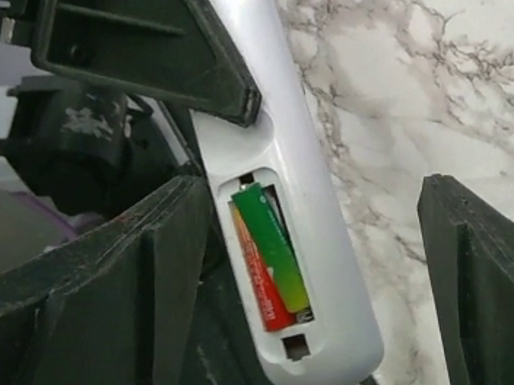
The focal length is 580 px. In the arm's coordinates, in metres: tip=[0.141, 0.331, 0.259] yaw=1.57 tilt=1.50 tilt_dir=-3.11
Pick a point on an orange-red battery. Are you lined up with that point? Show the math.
Orange-red battery: pixel (276, 317)
Spot straight below the gripper: (489, 371)
Gap right in the image ≈ -0.034 m
Gap up in the image ≈ -0.017 m (measured parallel to the ground, though from here the point appears above the landing spot)
Image right, in the arm's axes = (cos(yaw), sin(yaw)) = (cos(1.57), sin(1.57)) = (0.001, 1.000)
Image up, in the arm's axes = (-sin(yaw), cos(yaw)) = (-1.000, 0.001)
Move = gap right · image right + gap up · image up = -0.034 · (0.001, 1.000) + (-0.017) · (-1.000, 0.001) = (0.017, -0.034) m
Goal = tip + move = (0.141, 0.331) + (0.017, -0.034) = (0.158, 0.297) m
Distance to move = √(0.017² + (-0.034)²) = 0.038 m
Lined up (within 0.02 m)? 0.038 ≥ 0.02, so no
